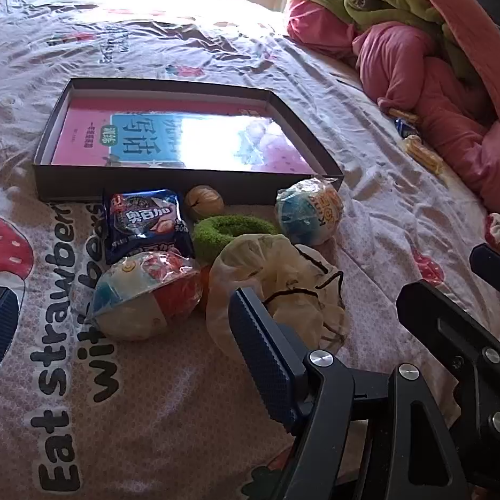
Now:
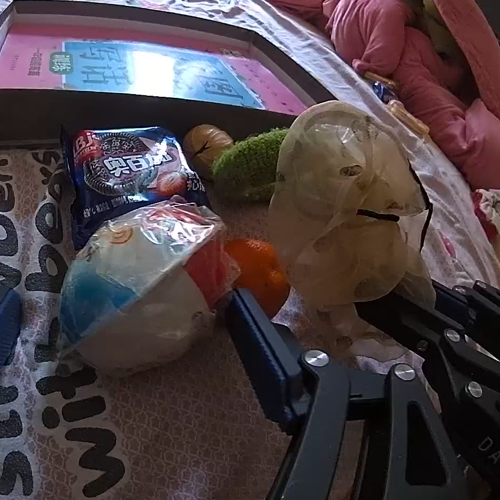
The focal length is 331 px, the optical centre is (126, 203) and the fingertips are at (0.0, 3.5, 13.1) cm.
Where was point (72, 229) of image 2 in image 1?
[105, 253]
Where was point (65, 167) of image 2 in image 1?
[104, 216]
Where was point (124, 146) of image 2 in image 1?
[141, 203]
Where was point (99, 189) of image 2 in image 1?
[121, 230]
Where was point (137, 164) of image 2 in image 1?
[147, 215]
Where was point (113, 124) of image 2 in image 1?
[137, 188]
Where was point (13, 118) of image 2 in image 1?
[74, 183]
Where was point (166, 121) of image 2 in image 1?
[176, 183]
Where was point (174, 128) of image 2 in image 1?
[180, 188]
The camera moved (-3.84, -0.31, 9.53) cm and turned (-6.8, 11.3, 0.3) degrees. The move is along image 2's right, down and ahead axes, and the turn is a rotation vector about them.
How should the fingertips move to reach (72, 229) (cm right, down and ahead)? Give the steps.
Match in image 1: (105, 253)
Lens distortion: small
Corrected for the turn = (105, 253) rotated by (6.8, -11.3, -0.3) degrees = (38, 214)
Shift in x = 38 - 72 = -34 px
Pixels from centre = 38 - 126 = -88 px
Depth = (focal length · move right - pixels from centre · move ahead) / shift = (331 · (-3.84) - (-88) · 9.53) / (-34) = (-1271.04 - (-838.64)) / (-34) = -432.4 / (-34) = 12.7 cm
Right of the camera = (x - centre x) · depth / focal length = (72 - 126) · 12.7 / 331 = -2.1 cm
Down from the camera = (y - centre y) · depth / focal length = (229 - 203) · 12.7 / 331 = 1.0 cm
From the fingertips = (right, down, depth) - fingertips = (-2.1, 1.0, 12.7) - (0.0, 3.5, 13.1) = (-2.1, -2.5, -0.4) cm
Is that point where the fingertips would close? no
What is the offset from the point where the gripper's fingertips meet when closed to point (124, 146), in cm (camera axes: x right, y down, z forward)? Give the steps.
Match in image 1: (141, 203)
Lens distortion: small
Corrected for the turn = (141, 203) rotated by (6.8, -11.3, -0.3) degrees = (75, 163)
Shift in x = 75 - 124 = -49 px
Pixels from centre = 75 - 126 = -51 px
Depth = (focal length · move right - pixels from centre · move ahead) / shift = (331 · (-3.84) - (-51) · 9.53) / (-49) = (-1271.04 - (-486.03)) / (-49) = -785.01 / (-49) = 16.0 cm
Right of the camera = (x - centre x) · depth / focal length = (124 - 126) · 16.0 / 331 = -0.1 cm
Down from the camera = (y - centre y) · depth / focal length = (146 - 203) · 16.0 / 331 = -2.8 cm
From the fingertips = (right, down, depth) - fingertips = (-0.1, -2.8, 16.0) - (0.0, 3.5, 13.1) = (-0.1, -6.3, 2.9) cm
Is that point where the fingertips would close? no
